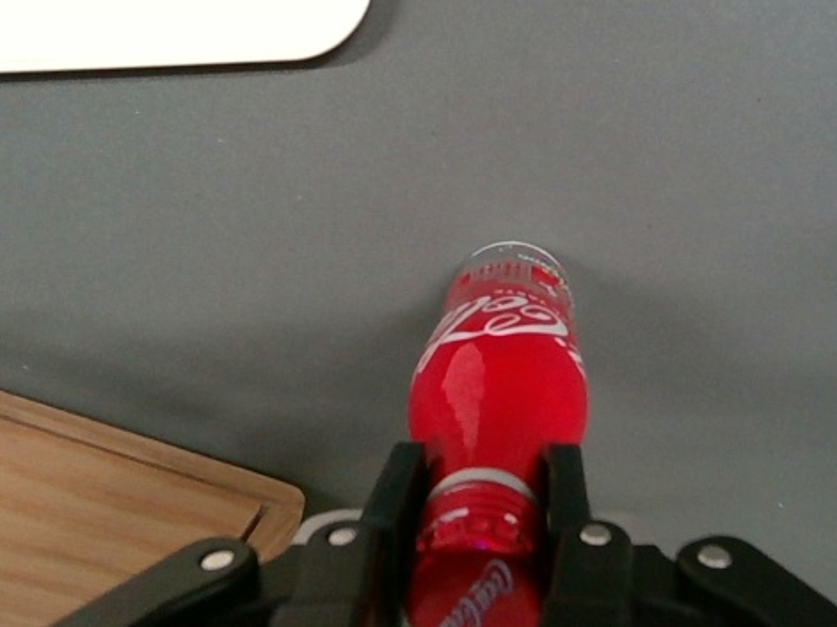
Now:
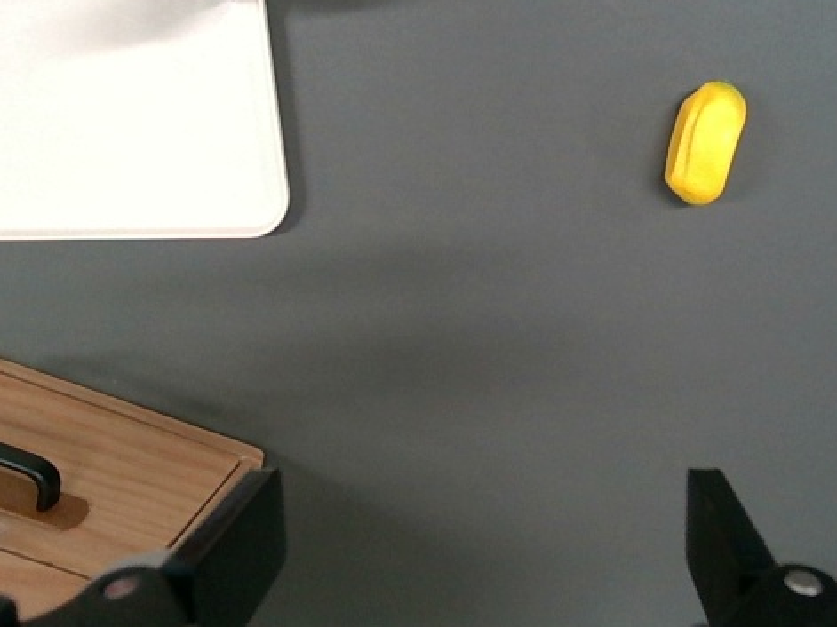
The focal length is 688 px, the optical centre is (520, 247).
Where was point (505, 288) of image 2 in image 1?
[772, 161]
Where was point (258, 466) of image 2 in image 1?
[295, 518]
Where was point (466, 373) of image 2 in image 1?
[687, 329]
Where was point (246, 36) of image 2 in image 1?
out of view
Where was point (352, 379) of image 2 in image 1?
hidden
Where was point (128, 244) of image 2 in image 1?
[54, 92]
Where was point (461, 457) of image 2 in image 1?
[665, 488]
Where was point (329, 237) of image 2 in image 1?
[446, 66]
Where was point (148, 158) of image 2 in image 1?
out of view
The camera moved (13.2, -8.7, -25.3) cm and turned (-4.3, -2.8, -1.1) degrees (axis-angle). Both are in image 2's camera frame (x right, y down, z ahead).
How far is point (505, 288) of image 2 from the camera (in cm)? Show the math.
Same point in image 1: (772, 161)
Lens distortion: small
Corrected for the turn = (772, 161) rotated by (4.3, 2.8, 1.1) degrees = (816, 111)
Shift in x = 816 − 505 = 311 px
Pixels from centre = 816 − 520 = 296 px
Depth = (focal length × move right − pixels from centre × move ahead) / shift = (688 × 13.2 − 296 × (-25.3)) / 311 = (9081.6 − (-7488.8)) / 311 = 16570.4 / 311 = 53.3 cm
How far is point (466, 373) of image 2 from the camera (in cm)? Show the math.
Same point in image 1: (687, 329)
Lens distortion: small
Corrected for the turn = (687, 329) rotated by (4.3, 2.8, 1.1) degrees = (721, 281)
Shift in x = 721 − 466 = 255 px
Pixels from centre = 721 − 520 = 201 px
Depth = (focal length × move right − pixels from centre × move ahead) / shift = (688 × 13.2 − 201 × (-25.3)) / 255 = (9081.6 − (-5085.3)) / 255 = 14166.9 / 255 = 55.6 cm
